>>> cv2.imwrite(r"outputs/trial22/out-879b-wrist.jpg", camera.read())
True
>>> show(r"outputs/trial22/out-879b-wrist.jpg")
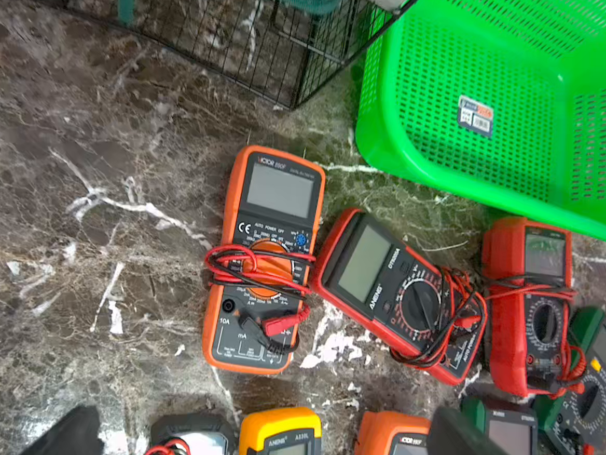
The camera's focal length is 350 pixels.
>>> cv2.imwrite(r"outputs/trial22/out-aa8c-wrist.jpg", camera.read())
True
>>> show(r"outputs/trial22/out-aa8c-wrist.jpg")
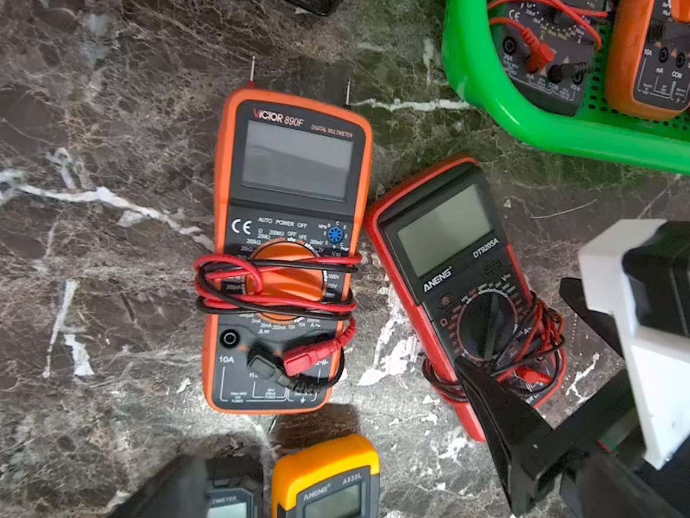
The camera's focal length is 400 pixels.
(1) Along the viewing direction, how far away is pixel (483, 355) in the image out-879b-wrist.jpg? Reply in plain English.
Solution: Around 430 millimeters.
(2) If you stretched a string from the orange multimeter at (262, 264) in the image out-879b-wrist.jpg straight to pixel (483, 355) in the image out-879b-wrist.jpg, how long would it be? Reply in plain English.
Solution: roughly 307 millimeters
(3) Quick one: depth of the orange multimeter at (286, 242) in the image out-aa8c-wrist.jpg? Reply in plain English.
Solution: Depth: 221 millimeters.
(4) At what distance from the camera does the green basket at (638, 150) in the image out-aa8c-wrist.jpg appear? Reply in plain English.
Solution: 193 millimeters from the camera.
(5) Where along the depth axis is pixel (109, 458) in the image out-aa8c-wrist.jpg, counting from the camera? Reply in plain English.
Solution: The depth is 264 millimeters.
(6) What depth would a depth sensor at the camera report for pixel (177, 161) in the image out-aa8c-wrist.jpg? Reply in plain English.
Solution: Roughly 244 millimeters.
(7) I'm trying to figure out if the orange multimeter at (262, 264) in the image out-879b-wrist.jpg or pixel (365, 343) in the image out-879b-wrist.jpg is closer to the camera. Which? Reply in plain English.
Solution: Pretty sure it's the orange multimeter at (262, 264) in the image out-879b-wrist.jpg.
